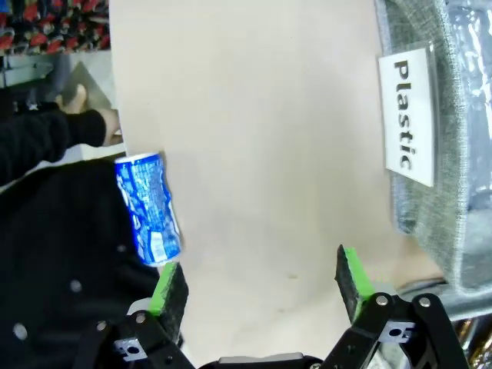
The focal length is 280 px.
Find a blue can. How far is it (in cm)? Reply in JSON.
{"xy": [141, 178], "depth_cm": 27.6}
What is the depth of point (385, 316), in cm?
8.1
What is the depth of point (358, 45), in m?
0.230
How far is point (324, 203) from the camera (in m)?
0.286
